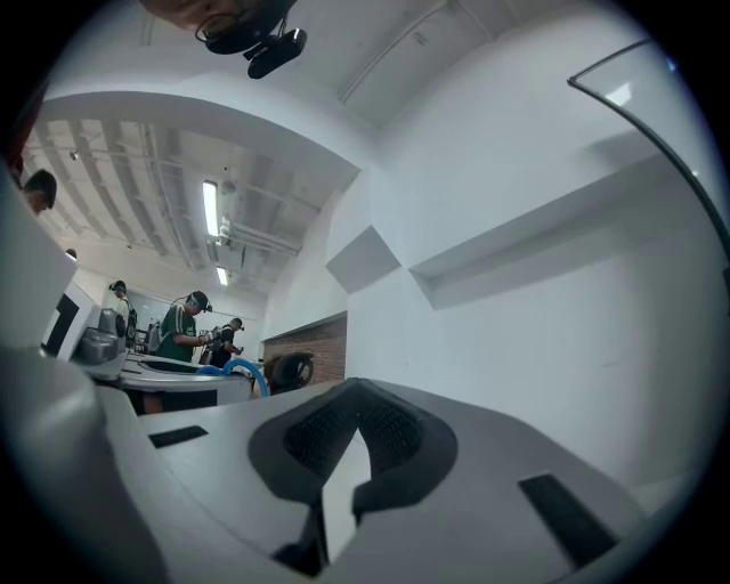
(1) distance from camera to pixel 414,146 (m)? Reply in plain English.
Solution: In camera coordinates, pixel 414,146 has a depth of 0.81 metres.
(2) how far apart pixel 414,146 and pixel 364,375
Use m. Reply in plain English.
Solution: The actual distance between pixel 414,146 and pixel 364,375 is close to 1.26 metres.
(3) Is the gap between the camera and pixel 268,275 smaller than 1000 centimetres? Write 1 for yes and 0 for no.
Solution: 1
